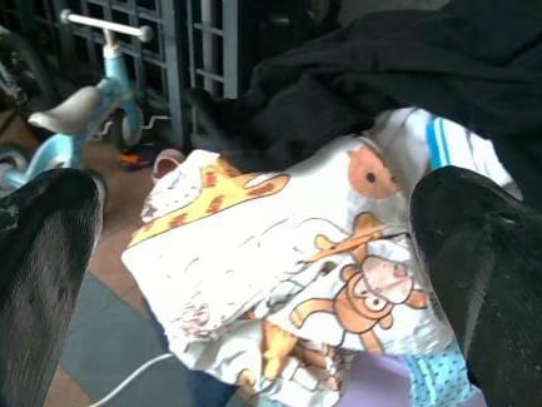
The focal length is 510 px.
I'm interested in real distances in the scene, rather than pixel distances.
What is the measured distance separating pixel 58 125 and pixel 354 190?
1042 millimetres

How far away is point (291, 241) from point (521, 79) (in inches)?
7.32

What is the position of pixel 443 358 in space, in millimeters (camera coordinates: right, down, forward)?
(119, 107, 378)

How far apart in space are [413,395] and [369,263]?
106 mm

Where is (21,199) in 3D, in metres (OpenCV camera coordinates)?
(-0.037, -0.001, 0.075)

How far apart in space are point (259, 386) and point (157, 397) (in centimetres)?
65.3

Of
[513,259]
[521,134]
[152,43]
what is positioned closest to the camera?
[513,259]

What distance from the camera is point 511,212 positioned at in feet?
0.265

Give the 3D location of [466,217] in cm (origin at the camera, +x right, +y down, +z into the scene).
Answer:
(3.2, 0.2, 8.8)

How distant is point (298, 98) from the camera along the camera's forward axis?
1.370ft

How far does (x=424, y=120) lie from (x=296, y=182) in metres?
0.119

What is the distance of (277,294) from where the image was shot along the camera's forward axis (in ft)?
1.228

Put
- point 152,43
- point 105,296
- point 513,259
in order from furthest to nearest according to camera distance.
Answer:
point 152,43
point 105,296
point 513,259

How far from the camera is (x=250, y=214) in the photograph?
0.403 meters

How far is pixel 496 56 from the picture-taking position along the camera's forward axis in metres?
0.362

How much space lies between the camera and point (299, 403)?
417 millimetres

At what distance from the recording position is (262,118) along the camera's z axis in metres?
0.431

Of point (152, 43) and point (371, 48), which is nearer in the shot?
point (371, 48)

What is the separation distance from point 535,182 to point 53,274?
0.352 meters

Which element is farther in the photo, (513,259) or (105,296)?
(105,296)

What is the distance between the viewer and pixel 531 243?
0.074 meters

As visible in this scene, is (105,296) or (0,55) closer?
(105,296)

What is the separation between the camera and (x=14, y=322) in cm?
6.4
